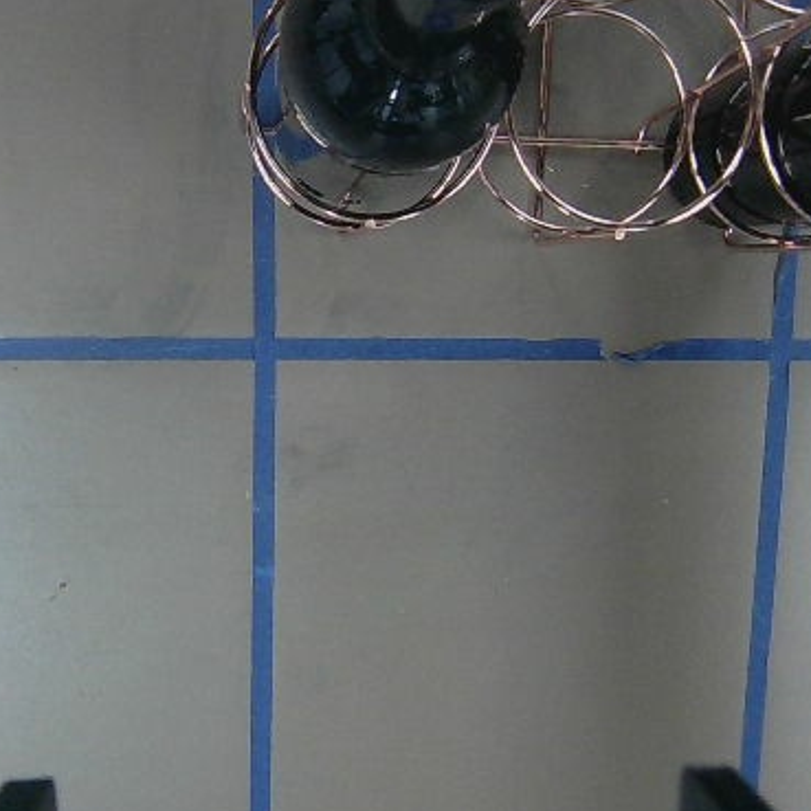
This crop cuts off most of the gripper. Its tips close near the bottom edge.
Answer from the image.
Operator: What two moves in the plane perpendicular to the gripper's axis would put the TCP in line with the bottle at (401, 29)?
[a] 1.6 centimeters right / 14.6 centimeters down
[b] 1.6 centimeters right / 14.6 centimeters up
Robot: b
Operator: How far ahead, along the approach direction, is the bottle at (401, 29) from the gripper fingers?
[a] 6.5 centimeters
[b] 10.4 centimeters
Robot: b
